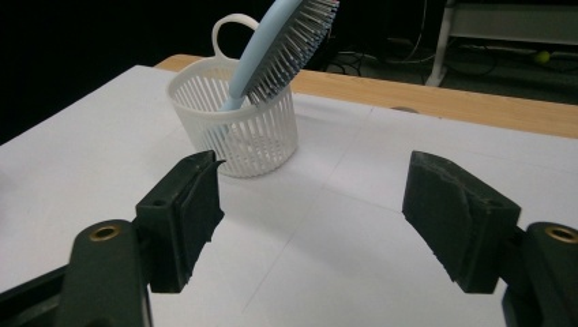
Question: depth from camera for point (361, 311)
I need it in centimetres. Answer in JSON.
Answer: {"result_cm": 21.2}

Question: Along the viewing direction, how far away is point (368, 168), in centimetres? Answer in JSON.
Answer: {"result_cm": 31.0}

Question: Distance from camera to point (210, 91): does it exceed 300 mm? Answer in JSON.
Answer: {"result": true}

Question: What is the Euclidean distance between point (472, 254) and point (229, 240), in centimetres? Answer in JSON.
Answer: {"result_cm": 22.9}

